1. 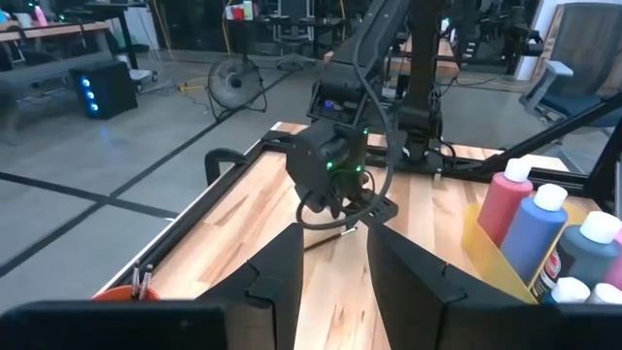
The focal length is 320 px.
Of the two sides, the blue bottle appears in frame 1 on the right.
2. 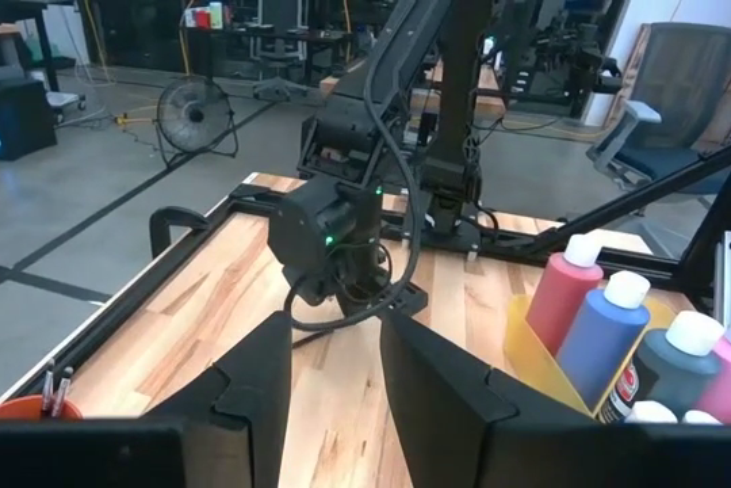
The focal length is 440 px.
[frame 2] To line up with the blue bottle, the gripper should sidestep right.
